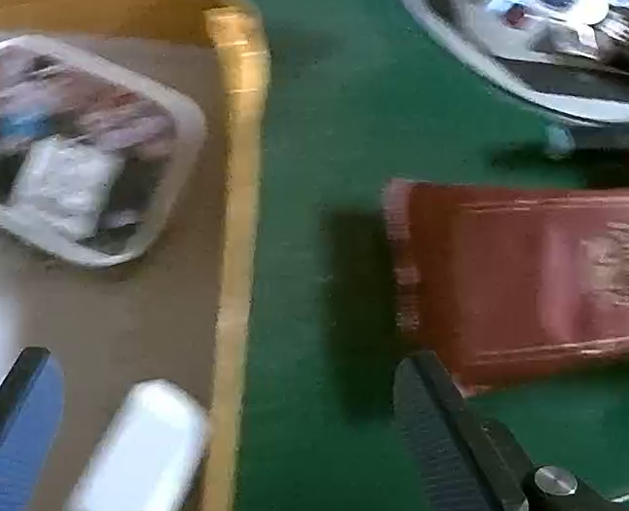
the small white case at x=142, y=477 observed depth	15.2cm
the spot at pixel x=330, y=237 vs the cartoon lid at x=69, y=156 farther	the spot at pixel x=330, y=237
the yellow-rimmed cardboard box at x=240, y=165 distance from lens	19.0cm
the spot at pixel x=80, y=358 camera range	19.8cm
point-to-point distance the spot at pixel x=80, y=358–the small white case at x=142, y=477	6.3cm
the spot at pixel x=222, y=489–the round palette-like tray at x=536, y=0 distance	28.6cm
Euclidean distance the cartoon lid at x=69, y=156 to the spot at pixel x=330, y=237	10.2cm
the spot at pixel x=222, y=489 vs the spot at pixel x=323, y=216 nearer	the spot at pixel x=222, y=489
